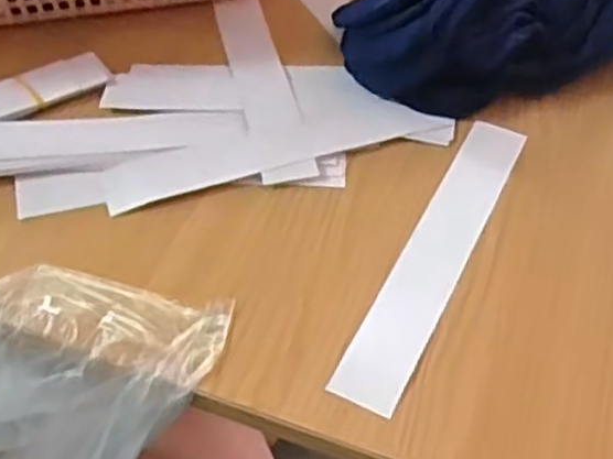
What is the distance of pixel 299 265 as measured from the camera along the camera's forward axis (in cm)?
45.9

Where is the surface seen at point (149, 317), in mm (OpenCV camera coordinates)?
(-82, 46, 432)

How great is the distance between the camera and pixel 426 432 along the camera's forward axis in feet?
1.28

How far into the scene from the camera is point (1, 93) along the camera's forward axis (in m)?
0.55

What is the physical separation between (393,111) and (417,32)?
5.4 centimetres

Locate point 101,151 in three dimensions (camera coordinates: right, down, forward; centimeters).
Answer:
(-12.8, -4.9, 51.2)

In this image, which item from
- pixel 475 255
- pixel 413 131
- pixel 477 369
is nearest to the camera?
pixel 477 369

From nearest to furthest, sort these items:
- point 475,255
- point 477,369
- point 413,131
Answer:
point 477,369, point 475,255, point 413,131

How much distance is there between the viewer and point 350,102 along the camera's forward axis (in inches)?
21.07

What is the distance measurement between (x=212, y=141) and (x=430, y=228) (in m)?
0.15

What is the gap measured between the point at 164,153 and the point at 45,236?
8.6cm

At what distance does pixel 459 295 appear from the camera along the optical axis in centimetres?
44.3

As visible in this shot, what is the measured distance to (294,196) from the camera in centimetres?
48.7

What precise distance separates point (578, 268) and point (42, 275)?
0.973ft

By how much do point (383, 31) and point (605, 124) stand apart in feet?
0.52

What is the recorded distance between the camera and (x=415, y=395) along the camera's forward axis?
1.325 ft

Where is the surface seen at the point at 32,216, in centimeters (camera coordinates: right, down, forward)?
(-16.1, -0.8, 48.6)

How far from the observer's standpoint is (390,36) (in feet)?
1.71

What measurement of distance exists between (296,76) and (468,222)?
0.16m

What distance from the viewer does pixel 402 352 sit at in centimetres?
41.9

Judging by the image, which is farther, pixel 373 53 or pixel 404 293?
pixel 373 53

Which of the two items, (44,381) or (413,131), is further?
(413,131)
